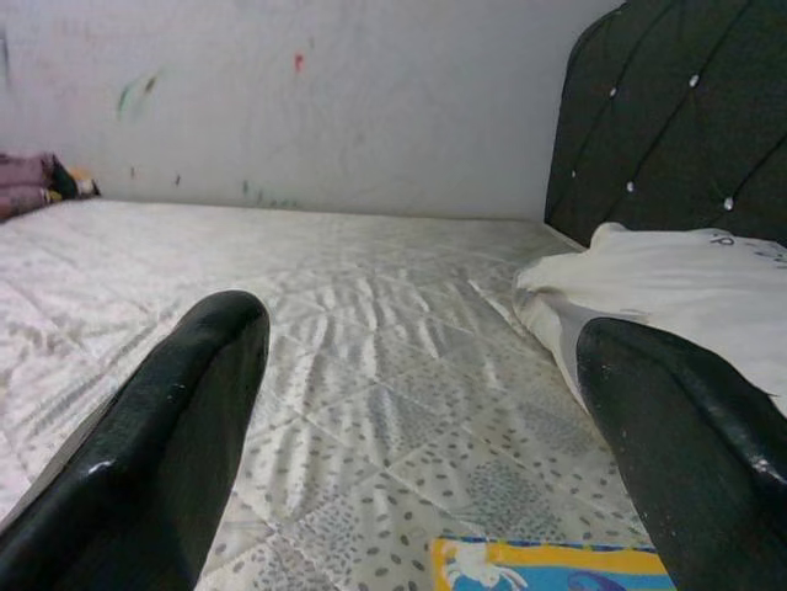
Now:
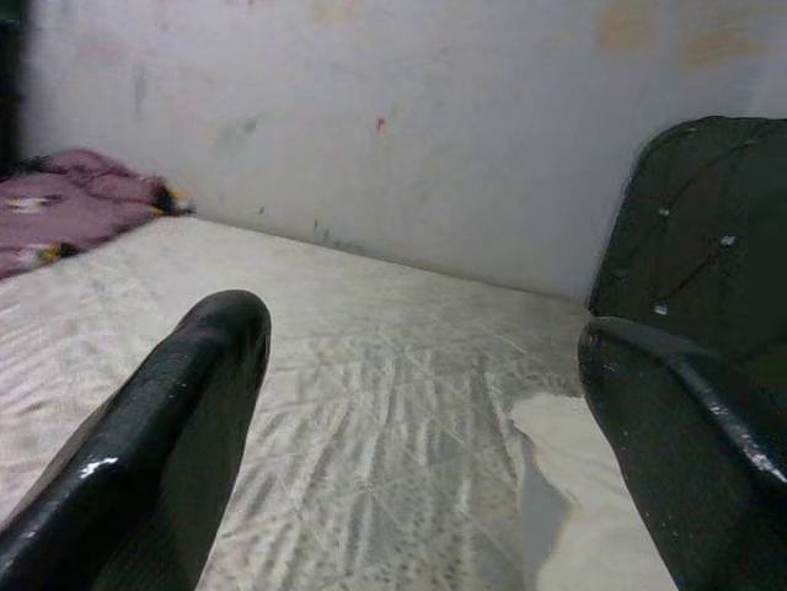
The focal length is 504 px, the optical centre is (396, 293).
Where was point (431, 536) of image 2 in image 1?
[471, 413]
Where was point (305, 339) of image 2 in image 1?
[262, 275]
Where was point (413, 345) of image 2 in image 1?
[383, 267]
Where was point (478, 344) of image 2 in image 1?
[452, 260]
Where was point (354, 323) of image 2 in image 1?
[312, 257]
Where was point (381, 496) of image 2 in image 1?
[398, 387]
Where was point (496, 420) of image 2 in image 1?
[496, 312]
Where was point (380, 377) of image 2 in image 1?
[357, 294]
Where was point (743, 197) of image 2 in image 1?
[702, 32]
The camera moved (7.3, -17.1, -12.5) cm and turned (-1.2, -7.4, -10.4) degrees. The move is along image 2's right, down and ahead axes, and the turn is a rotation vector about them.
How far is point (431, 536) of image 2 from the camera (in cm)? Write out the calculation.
In image 1: (471, 413)
Lens distortion: small
With the camera's turn undone = (471, 413) rotated by (1.2, 7.4, 10.4) degrees = (516, 423)
Disparity in y = 423 - 536 = -113 px
Pixels from centre = 423 - 293 = 130 px
Depth = (focal length · move down - pixels from centre · move ahead) / disparity = (504 · (-17.1) - 130 · (-12.5)) / (-113) = (-8618.4 - (-1625)) / (-113) = -6993.4 / (-113) = 61.9 cm
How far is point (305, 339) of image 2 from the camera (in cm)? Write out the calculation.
In image 1: (262, 275)
Lens distortion: small
With the camera's turn undone = (262, 275) rotated by (1.2, 7.4, 10.4) degrees = (335, 247)
Disparity in y = 247 - 339 = -92 px
Pixels from centre = 247 - 293 = -46 px
Depth = (focal length · move down - pixels from centre · move ahead) / disparity = (504 · (-17.1) - (-46) · (-12.5)) / (-92) = (-8618.4 - 575) / (-92) = -9193.4 / (-92) = 99.9 cm
